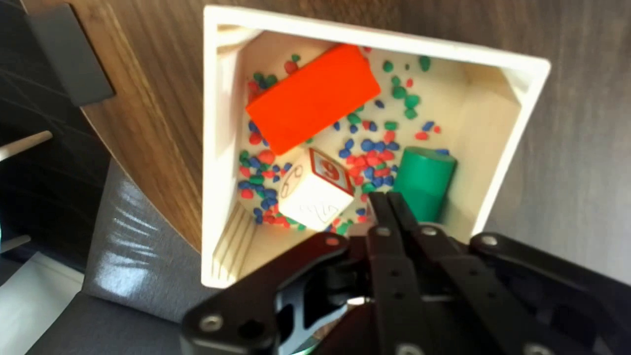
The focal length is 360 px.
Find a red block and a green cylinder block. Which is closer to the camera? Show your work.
Red block: pixel (314, 99), depth ≈ 17.0 cm
Green cylinder block: pixel (425, 179), depth ≈ 20.2 cm
Depths: 17.0 < 20.2
Closer to the camera: red block
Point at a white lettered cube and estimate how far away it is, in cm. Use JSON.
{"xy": [318, 192], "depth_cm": 19.7}
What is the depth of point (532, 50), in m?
0.191
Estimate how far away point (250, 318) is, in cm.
8.7
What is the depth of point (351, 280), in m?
0.123
